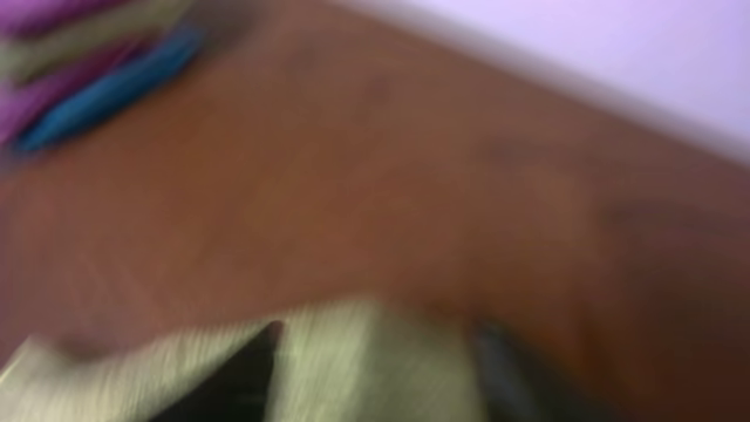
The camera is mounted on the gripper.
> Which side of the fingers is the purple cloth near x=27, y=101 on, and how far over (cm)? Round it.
left: 25 centimetres
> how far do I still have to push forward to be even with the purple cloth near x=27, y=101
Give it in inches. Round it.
roughly 8 inches
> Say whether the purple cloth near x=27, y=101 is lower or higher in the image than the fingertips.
higher
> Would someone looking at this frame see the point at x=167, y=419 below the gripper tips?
yes
